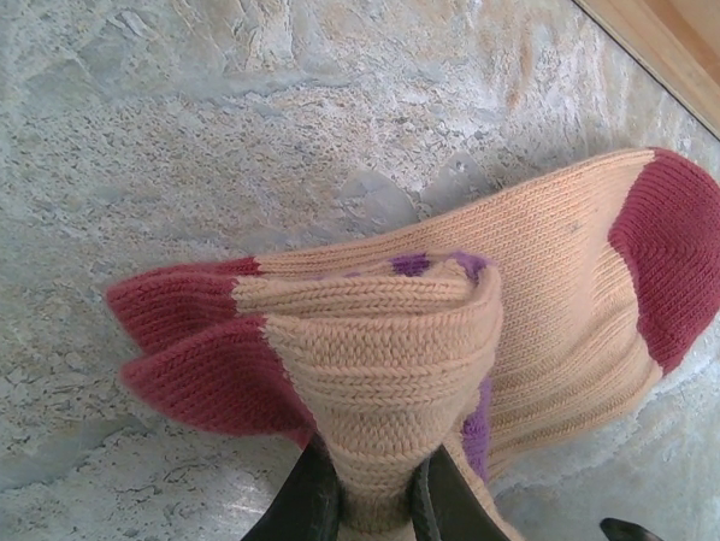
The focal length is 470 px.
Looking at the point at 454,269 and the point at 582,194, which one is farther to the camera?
the point at 582,194

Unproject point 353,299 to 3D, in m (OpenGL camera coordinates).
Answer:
(-0.001, -0.005, -0.074)

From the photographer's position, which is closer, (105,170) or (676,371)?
(105,170)

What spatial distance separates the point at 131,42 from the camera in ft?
0.327

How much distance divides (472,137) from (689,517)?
0.598ft

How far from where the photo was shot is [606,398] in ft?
0.447

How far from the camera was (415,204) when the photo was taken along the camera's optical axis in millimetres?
130

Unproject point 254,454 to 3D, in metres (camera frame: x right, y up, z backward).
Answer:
(-0.025, -0.044, -0.113)

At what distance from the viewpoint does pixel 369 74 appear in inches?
4.83

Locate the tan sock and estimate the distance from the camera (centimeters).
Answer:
(549, 289), 12.2 centimeters

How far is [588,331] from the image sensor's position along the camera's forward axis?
0.437 ft

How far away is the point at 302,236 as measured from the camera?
0.382ft

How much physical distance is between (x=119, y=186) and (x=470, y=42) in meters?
0.102

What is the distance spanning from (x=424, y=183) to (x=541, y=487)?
10.7cm

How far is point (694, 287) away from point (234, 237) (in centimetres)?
13.3

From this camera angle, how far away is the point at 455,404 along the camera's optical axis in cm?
7.5

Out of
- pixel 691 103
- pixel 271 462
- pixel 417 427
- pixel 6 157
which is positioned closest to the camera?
pixel 417 427

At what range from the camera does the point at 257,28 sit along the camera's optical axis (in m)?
0.110
